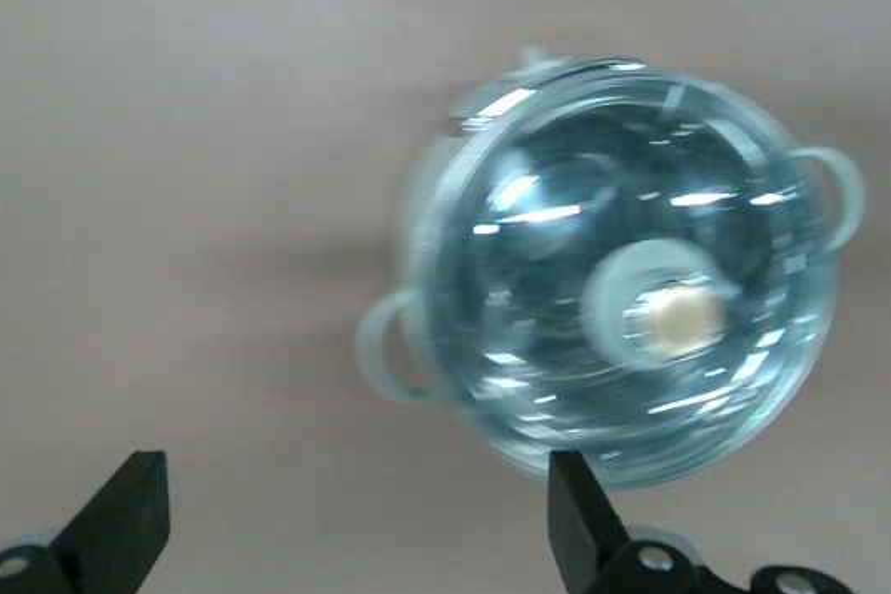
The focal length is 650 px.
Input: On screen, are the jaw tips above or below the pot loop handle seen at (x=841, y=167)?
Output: below
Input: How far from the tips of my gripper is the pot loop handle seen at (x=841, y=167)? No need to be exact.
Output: approx 0.41 m
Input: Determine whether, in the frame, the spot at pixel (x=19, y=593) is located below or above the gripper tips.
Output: below
